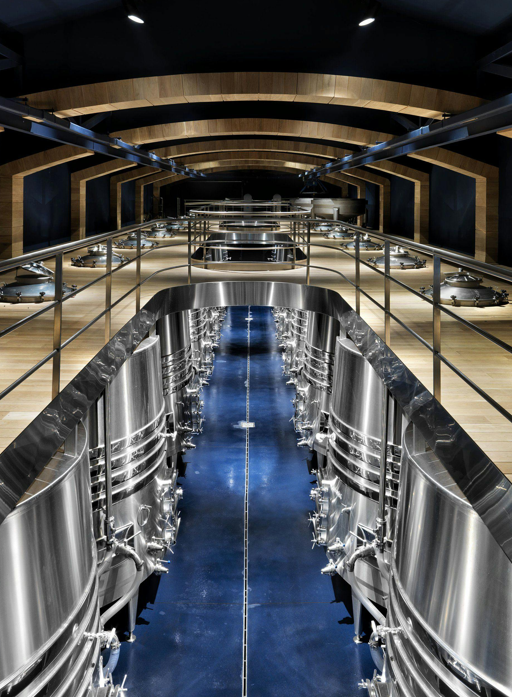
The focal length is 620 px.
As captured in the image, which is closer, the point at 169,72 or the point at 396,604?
the point at 396,604

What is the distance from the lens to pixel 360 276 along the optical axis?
833cm

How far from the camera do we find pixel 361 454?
4552mm

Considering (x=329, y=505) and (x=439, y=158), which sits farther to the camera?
(x=439, y=158)

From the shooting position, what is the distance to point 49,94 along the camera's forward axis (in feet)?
26.2

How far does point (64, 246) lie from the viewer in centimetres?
285

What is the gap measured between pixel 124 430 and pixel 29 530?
1955mm

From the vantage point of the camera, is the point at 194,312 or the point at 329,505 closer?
the point at 329,505

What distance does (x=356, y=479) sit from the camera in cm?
461

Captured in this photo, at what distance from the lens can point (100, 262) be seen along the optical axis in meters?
9.97

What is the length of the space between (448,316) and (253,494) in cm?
322

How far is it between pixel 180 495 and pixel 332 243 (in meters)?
9.05

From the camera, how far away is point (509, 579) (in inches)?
87.3

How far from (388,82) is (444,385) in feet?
19.2

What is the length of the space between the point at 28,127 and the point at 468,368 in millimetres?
6852

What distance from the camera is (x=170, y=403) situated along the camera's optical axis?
677cm

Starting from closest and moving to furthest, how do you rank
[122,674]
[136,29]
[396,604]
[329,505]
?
[396,604], [122,674], [329,505], [136,29]

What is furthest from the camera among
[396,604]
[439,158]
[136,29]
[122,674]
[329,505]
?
[439,158]

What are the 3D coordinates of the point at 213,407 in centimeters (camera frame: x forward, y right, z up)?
(1025, -70, -98)

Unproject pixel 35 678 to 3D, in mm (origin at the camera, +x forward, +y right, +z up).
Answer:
(2335, -834, -1251)

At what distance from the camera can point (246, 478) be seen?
25.5 feet

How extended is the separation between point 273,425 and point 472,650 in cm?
718

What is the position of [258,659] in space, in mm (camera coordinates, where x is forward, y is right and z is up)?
(4695, 21, -2360)
